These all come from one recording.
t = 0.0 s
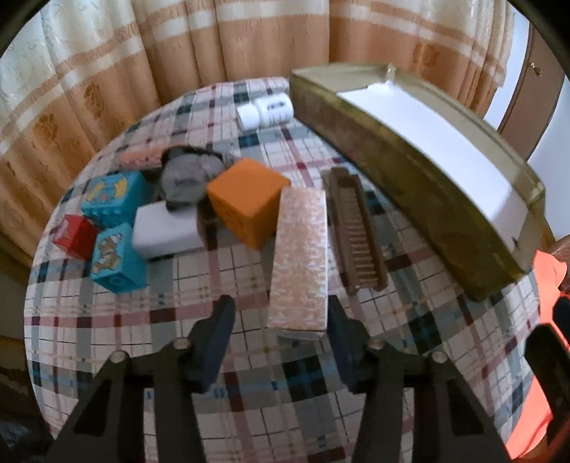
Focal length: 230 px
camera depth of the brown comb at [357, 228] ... 14.3 cm
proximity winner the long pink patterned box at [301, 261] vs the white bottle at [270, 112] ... The long pink patterned box
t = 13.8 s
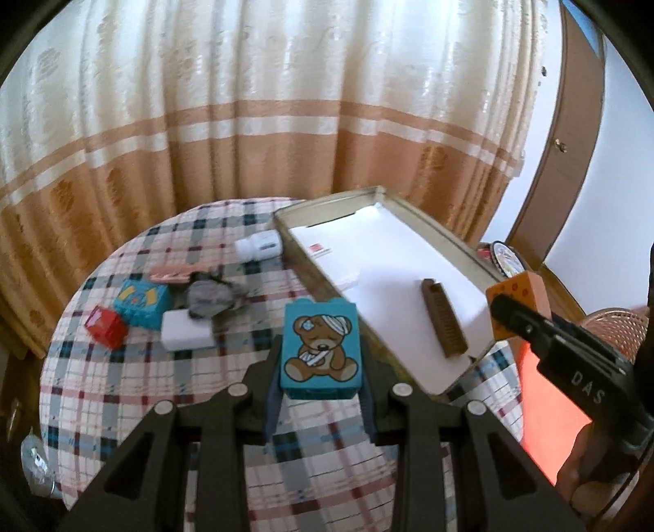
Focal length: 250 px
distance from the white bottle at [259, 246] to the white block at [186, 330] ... 13.6 cm
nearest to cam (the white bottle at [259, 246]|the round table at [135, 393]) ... The round table
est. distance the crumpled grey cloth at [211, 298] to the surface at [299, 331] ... 14.6 cm
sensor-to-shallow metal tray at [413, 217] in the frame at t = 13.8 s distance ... 35.5 cm
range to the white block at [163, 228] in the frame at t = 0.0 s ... 13.5 cm
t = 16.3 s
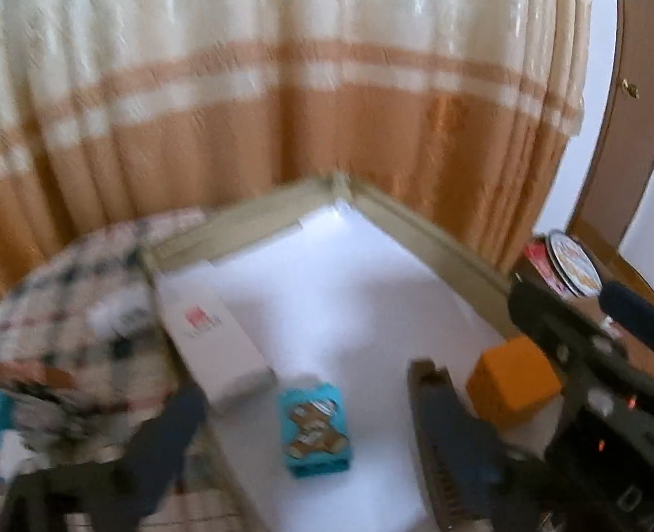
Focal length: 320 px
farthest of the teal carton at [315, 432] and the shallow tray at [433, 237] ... The shallow tray
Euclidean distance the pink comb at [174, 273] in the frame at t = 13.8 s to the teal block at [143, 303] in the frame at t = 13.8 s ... 4.7 cm
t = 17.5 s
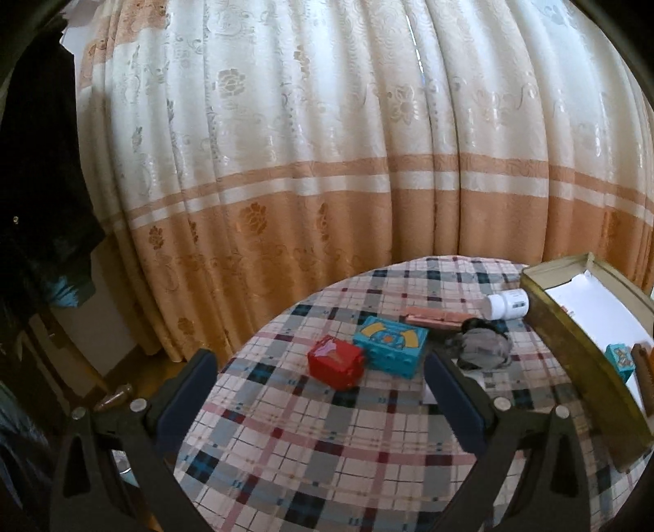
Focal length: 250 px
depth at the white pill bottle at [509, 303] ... 22.5 cm
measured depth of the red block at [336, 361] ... 20.0 cm
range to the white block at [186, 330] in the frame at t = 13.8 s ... 20.7 cm
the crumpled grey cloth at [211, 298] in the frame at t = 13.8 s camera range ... 21.4 cm
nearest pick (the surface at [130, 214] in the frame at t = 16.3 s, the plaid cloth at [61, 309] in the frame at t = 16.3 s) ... The plaid cloth at [61, 309] in the frame at t = 16.3 s
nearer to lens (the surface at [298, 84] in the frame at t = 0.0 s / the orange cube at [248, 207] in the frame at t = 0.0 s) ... The orange cube at [248, 207] in the frame at t = 0.0 s
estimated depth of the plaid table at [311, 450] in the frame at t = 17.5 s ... 15.3 cm
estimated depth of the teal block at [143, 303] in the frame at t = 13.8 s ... 21.0 cm
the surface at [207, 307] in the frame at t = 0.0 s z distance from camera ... 12.8 cm
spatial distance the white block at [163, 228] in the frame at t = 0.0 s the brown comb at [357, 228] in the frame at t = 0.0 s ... 12.9 cm
